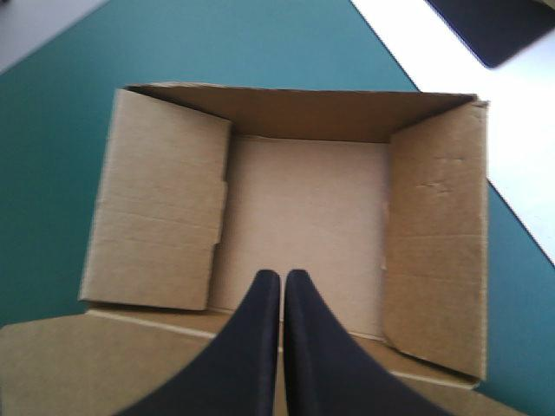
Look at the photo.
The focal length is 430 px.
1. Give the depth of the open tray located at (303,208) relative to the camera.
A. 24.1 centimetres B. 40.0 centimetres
B. 40.0 centimetres
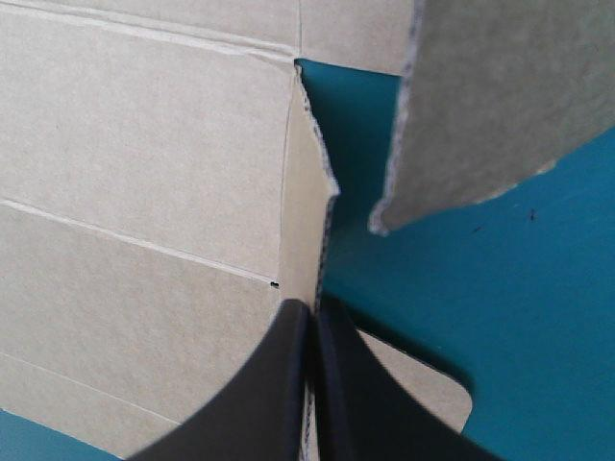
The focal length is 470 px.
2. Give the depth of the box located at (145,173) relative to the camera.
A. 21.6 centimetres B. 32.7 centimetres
A. 21.6 centimetres
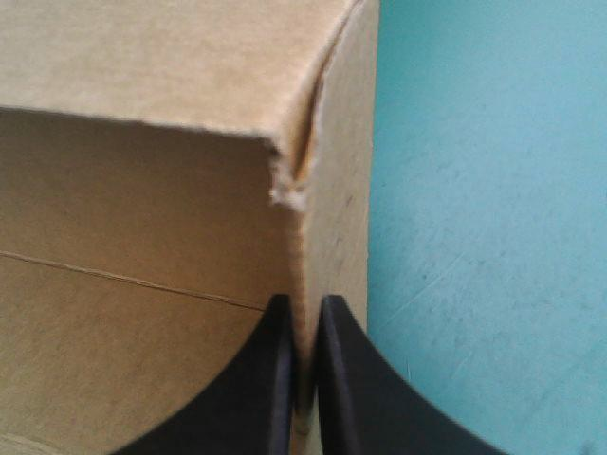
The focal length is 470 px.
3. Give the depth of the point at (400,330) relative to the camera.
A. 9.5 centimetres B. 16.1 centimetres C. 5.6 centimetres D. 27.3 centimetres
D. 27.3 centimetres
